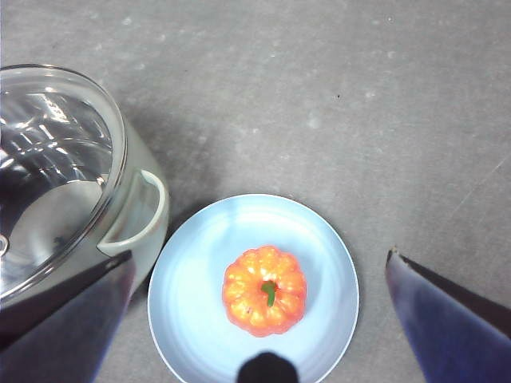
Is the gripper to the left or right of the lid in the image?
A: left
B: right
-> B
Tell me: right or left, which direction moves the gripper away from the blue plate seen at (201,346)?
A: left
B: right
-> B
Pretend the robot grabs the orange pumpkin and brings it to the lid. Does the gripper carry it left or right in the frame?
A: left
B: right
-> A
